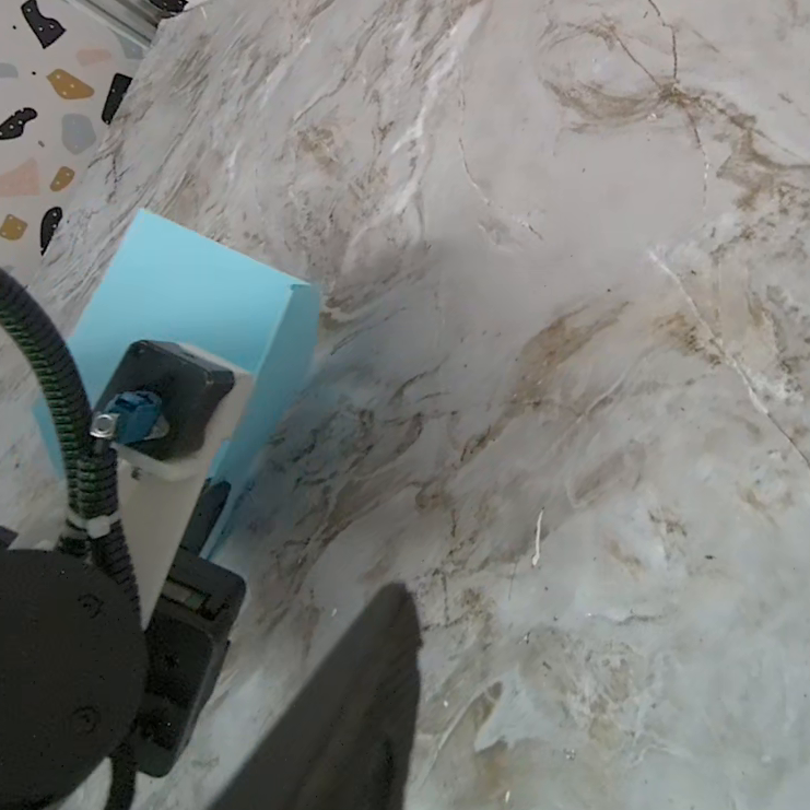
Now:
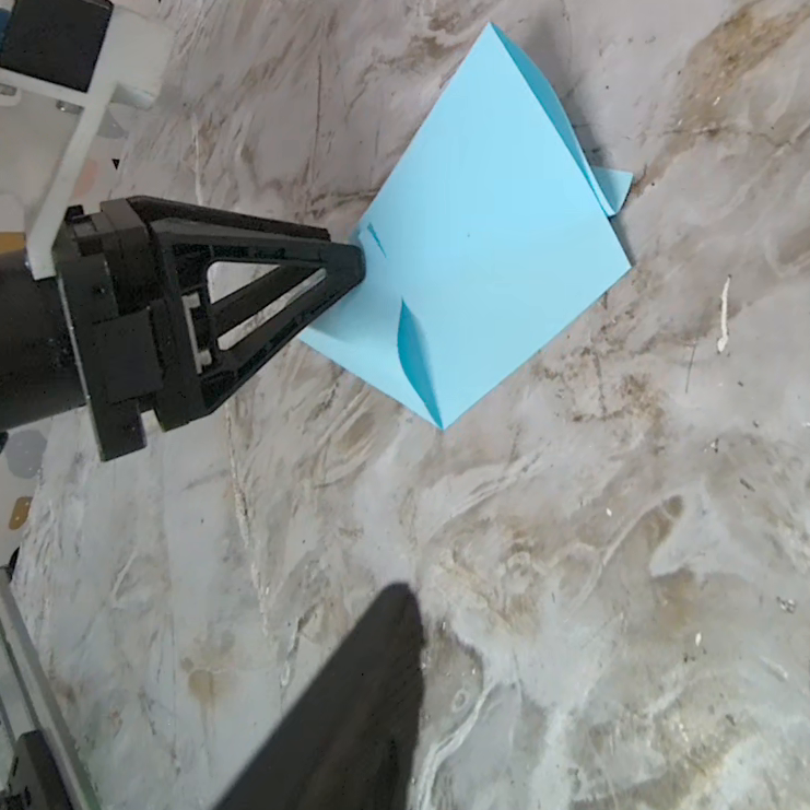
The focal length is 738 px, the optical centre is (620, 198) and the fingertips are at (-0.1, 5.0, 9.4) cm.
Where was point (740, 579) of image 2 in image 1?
[539, 741]
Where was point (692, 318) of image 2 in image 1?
[516, 541]
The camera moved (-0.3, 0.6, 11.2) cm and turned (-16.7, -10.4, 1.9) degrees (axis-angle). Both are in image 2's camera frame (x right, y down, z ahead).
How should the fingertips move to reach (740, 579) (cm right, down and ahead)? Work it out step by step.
Same point in image 1: (539, 741)
Lens distortion: small, but non-square pixels can throw off triangulation
Depth ≈ 18.4 cm
Right of the camera ≈ 3.0 cm
Down from the camera ≈ 8.9 cm
From the fingertips = (right, down, depth) - fingertips = (3.0, 8.9, 18.4) - (-0.1, 5.0, 9.4) = (3.1, 3.9, 9.0) cm
Between the fingers? no
